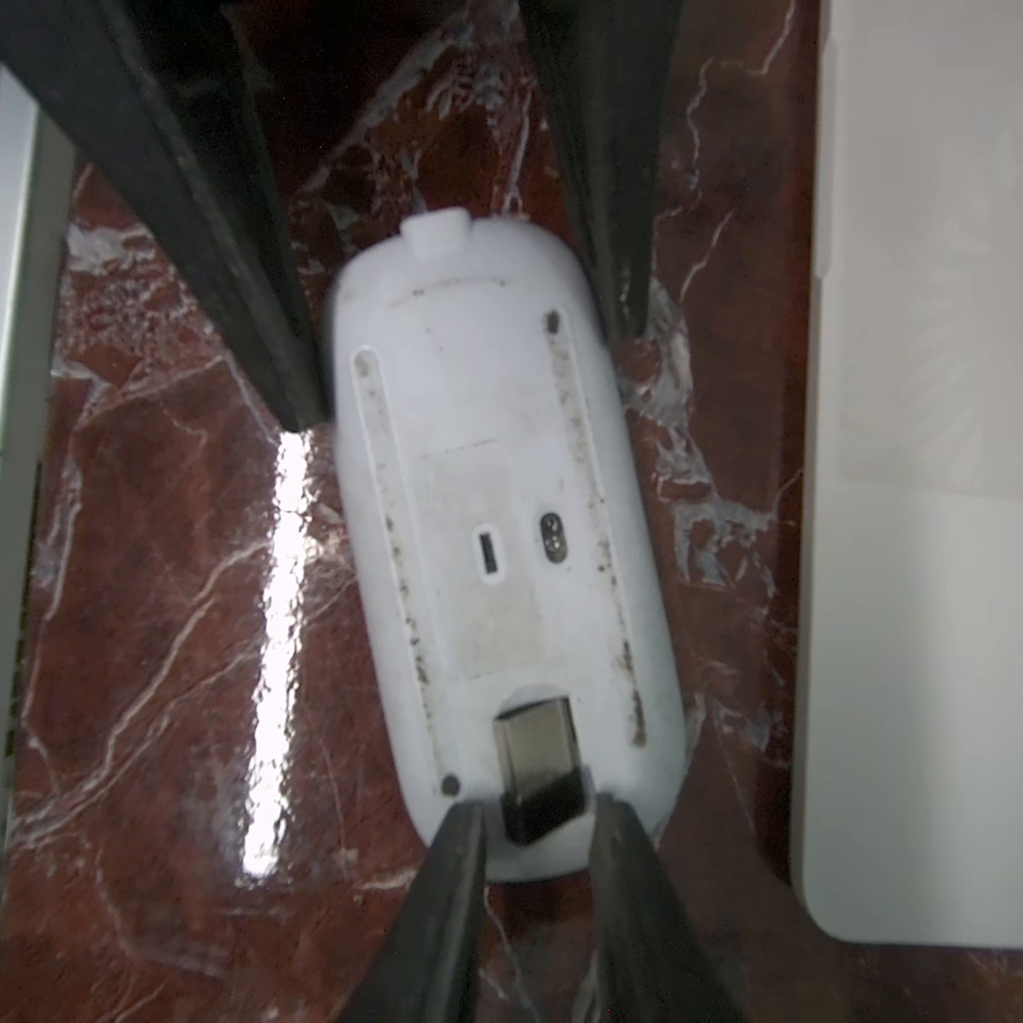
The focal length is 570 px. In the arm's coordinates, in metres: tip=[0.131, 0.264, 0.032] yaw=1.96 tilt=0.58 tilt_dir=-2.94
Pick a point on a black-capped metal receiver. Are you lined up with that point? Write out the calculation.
Black-capped metal receiver: pixel (536, 754)
Spot straight below the gripper: (542, 831)
Error right in the picture ≈ -0.001 m
Error up in the picture ≈ 0.011 m
Picture right, in the arm's axes = (cos(yaw), sin(yaw)) = (cos(1.96), sin(1.96)) = (-0.379, 0.925)
Picture up, in the arm's axes = (-sin(yaw), cos(yaw)) = (-0.925, -0.379)
Move = error right × picture right + error up × picture up = -0.001 × (-0.379, 0.925) + 0.011 × (-0.925, -0.379) = (-0.010, -0.005) m
Target = tip + move = (0.131, 0.264) + (-0.010, -0.005) = (0.121, 0.259) m
Length of the move = √((-0.010)² + (-0.005)²) = 0.011 m
Lined up (within 0.02 m)? 0.011 < 0.02, so yes
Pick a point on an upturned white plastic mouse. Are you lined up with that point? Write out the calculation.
Upturned white plastic mouse: pixel (496, 495)
Spot straight below the gripper: (542, 831)
Error right in the picture ≈ -0.008 m
Error up in the picture ≈ 0.051 m
Picture right, in the arm's axes = (cos(yaw), sin(yaw)) = (cos(1.96), sin(1.96)) = (-0.379, 0.925)
Picture up, in the arm's axes = (-sin(yaw), cos(yaw)) = (-0.925, -0.379)
Move = error right × picture right + error up × picture up = -0.008 × (-0.379, 0.925) + 0.051 × (-0.925, -0.379) = (-0.044, -0.027) m
Target = tip + move = (0.131, 0.264) + (-0.044, -0.027) = (0.087, 0.237) m
Length of the move = √((-0.044)² + (-0.027)²) = 0.052 m
Lined up (within 0.02 m)? 0.052 ≥ 0.02, so no
